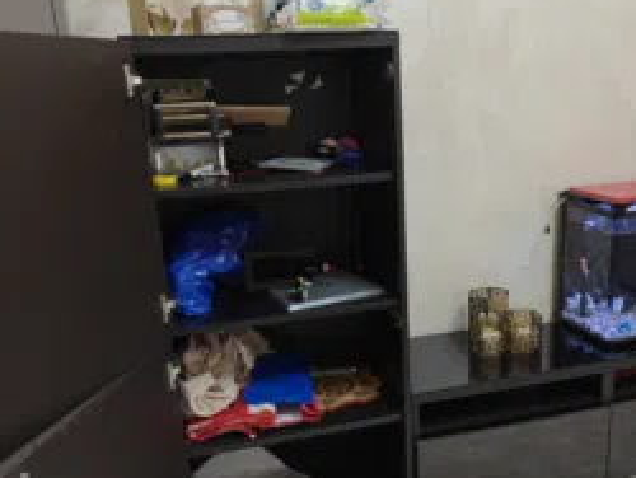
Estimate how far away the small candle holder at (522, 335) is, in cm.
205.5
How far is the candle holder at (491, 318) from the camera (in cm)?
206.4
